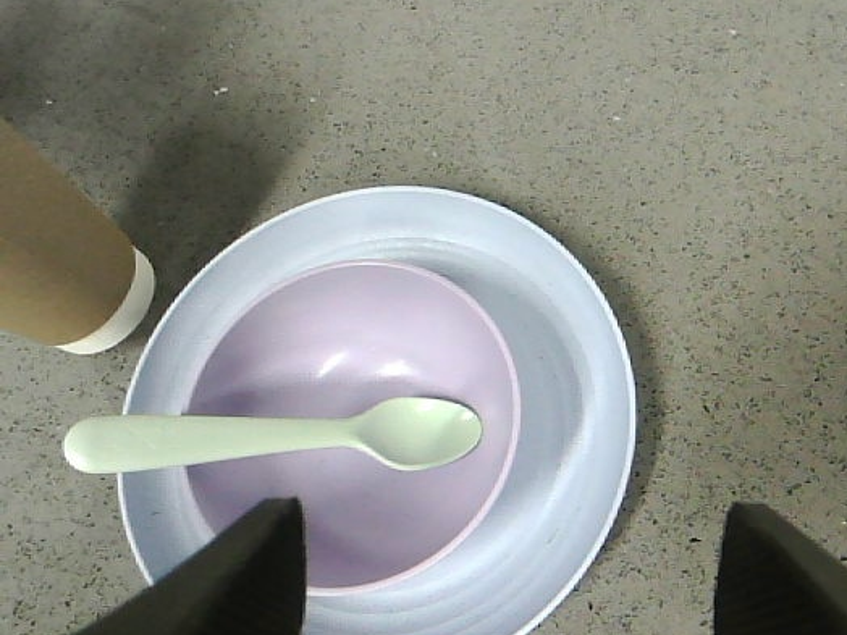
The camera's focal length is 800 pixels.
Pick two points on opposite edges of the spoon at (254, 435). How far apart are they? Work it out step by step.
True span ≈ 15.1 cm
Edge pixels: (65, 437), (480, 433)
Apparent span = √((480 - 65)² + (437 - 433)²) = 415 px
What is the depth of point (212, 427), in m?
0.284
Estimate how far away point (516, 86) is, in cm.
43.2
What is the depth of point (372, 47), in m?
0.457
